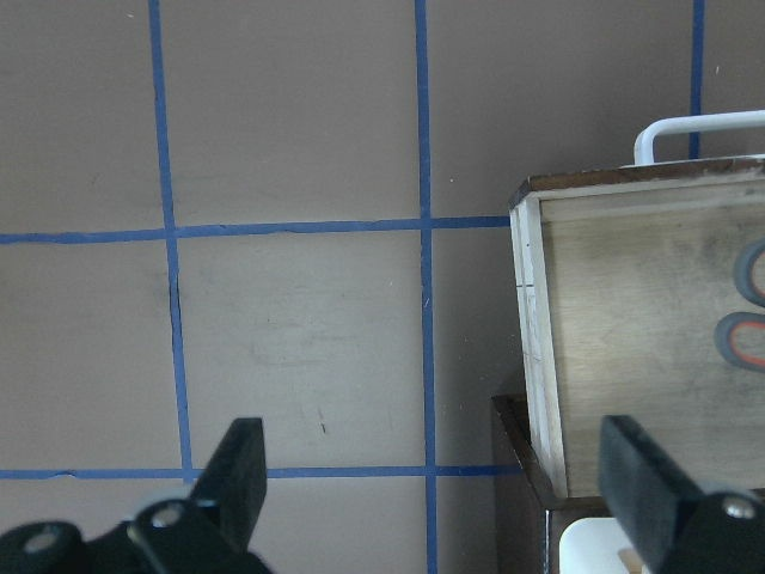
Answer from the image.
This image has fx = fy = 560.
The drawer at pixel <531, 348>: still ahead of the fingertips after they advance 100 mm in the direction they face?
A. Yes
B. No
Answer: A
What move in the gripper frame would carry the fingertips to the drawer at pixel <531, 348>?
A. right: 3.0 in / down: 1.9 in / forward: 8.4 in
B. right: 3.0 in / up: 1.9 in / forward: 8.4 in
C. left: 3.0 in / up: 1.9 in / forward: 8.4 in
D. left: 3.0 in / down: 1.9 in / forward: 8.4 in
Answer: A
